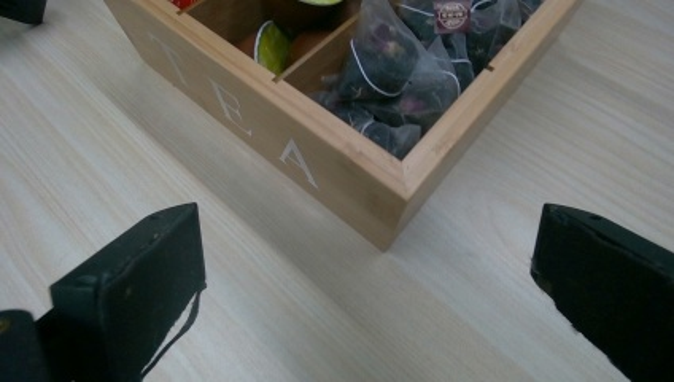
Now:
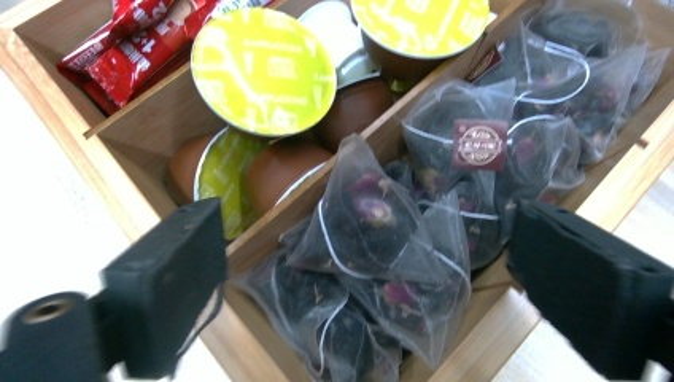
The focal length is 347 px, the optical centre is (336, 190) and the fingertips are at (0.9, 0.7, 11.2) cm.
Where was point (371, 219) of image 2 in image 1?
[389, 50]
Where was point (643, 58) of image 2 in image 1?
out of view
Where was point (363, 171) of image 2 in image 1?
[378, 19]
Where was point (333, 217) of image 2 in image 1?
[361, 51]
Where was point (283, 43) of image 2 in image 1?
out of view
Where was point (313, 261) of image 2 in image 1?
[347, 95]
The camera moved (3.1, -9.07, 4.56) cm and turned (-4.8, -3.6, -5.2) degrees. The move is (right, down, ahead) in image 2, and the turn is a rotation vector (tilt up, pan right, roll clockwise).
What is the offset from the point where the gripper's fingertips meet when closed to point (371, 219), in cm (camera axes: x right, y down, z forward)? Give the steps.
Same point in image 1: (389, 50)
Lens distortion: small
With the camera's turn undone = (389, 50) rotated by (4.8, 3.6, 5.2) degrees = (429, 20)
Shift in y = 20 - 219 = -199 px
Pixels from centre = 20 - 190 = -170 px
Depth = (focal length × move down - pixels from centre × move ahead) / shift = (347 × (-9.07) - (-170) × 4.56) / (-199) = (-3147.29 - (-775.2)) / (-199) = -2372.09 / (-199) = 11.9 cm
Right of the camera = (x - centre x) × depth / focal length = (371 - 336) × 11.9 / 347 = 1.2 cm
Down from the camera = (y - centre y) × depth / focal length = (219 - 190) × 11.9 / 347 = 1.0 cm
From the fingertips = (right, down, depth) - fingertips = (1.2, 1.0, 11.9) - (0.9, 0.7, 11.2) = (0.3, 0.3, 0.7) cm
Between the fingers? maybe
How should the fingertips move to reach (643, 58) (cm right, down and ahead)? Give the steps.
Same point in image 1: out of view, so can't triangulate
Depth ≈ 13.6 cm
Right of the camera = (x - centre x) × depth / focal length = (643 - 336) × 13.6 / 347 = 12.0 cm
Down from the camera = (y - centre y) × depth / focal length = (58 - 190) × 13.6 / 347 = -5.2 cm
From the fingertips = (right, down, depth) - fingertips = (12.0, -5.2, 13.6) - (0.9, 0.7, 11.2) = (11.1, -5.9, 2.4) cm
Between the fingers? no
